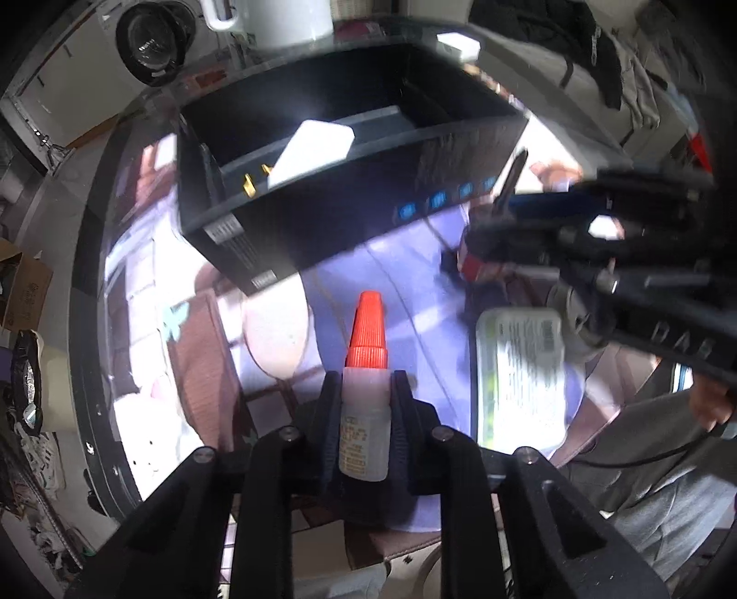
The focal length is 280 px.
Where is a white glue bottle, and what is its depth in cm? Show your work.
Location: (367, 379)
Endpoints: (342, 385), (390, 387)
Apparent span = sqrt((390 - 342)^2 + (387 - 385)^2) = 48 px
Real span: about 2.0 cm
Distance from the camera = focal length * real span / apparent span = 280 * 2.0 / 48 = 11.7 cm
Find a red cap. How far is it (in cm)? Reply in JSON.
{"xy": [367, 352], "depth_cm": 12.0}
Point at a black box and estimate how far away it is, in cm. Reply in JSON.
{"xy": [436, 138], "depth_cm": 10.2}
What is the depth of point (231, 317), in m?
0.151
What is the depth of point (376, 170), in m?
0.107
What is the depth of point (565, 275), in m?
0.074
